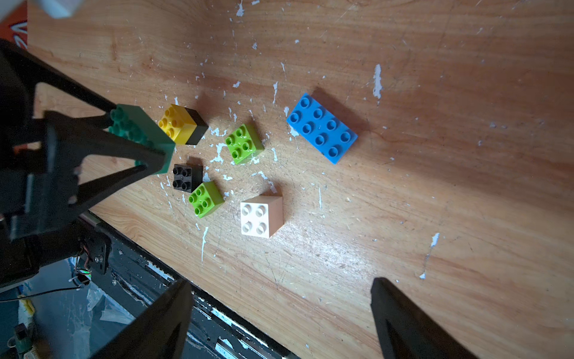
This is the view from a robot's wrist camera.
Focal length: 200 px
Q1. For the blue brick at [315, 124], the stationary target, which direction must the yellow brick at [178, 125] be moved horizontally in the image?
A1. right

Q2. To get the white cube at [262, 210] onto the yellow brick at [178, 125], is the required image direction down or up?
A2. up

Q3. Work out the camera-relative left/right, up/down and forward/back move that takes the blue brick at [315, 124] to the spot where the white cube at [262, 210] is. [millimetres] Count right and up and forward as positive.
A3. (-51, -76, 7)

